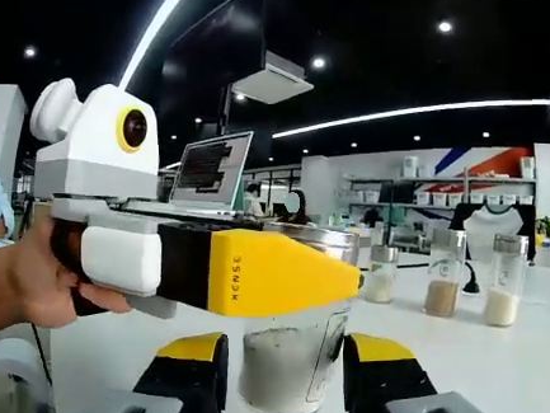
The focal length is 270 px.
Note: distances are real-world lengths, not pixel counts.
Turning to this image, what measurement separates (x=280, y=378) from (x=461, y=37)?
3.418 m

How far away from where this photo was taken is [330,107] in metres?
4.483

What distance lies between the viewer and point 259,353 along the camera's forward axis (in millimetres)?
98

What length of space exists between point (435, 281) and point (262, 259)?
0.333m

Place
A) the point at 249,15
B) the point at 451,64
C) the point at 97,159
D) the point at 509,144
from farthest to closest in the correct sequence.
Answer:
1. the point at 509,144
2. the point at 451,64
3. the point at 249,15
4. the point at 97,159

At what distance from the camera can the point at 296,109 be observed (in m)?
4.776

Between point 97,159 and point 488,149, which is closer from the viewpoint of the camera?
point 97,159

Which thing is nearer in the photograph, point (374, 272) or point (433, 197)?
point (374, 272)

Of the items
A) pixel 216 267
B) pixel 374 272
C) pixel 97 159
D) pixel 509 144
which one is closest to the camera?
pixel 216 267

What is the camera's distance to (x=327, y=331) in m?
0.094

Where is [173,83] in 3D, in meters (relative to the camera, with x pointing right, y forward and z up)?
(-0.396, 0.910, 0.478)

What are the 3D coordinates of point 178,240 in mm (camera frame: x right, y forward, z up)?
(-31, 82, -11)

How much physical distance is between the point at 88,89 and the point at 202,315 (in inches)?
208.76

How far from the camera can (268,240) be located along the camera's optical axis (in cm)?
7.9

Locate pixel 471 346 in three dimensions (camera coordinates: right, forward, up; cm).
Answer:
(20.8, 19.8, -14.8)

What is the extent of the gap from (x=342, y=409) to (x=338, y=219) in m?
4.107

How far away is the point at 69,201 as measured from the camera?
9.2cm

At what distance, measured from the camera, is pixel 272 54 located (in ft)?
9.340

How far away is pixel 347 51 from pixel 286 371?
3558 mm

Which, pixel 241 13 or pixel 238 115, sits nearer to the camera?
pixel 241 13

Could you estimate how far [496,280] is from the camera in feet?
0.819

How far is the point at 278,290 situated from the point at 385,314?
12.13 inches

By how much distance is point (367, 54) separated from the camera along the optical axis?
285.8 centimetres
